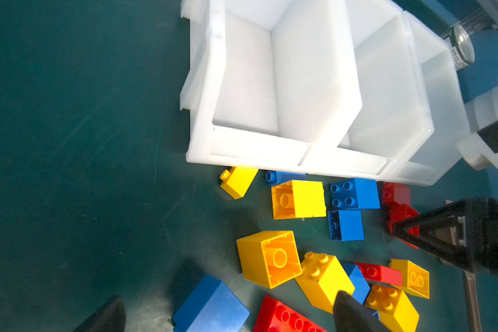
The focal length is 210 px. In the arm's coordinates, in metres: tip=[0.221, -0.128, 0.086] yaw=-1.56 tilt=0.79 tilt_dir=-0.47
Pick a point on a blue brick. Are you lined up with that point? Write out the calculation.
Blue brick: pixel (210, 313)
Going straight down, the gripper lands at: (183, 268)
Gap right in the picture ≈ 0.012 m
Gap up in the picture ≈ -0.022 m
Picture right, in the arm's axes = (cos(yaw), sin(yaw)) = (cos(-1.56), sin(-1.56)) = (0.011, -1.000)
Picture up, in the arm's axes = (-sin(yaw), cos(yaw)) = (1.000, 0.011)
Move = gap right * picture right + gap up * picture up = 0.012 * (0.011, -1.000) + (-0.022) * (1.000, 0.011) = (-0.022, -0.012) m
Target = tip + move = (0.221, -0.128) + (-0.022, -0.012) = (0.199, -0.140) m
Length of the move = sqrt((-0.022)^2 + (-0.012)^2) = 0.025 m
Lined up (within 0.02 m)? 0.025 >= 0.02, so no
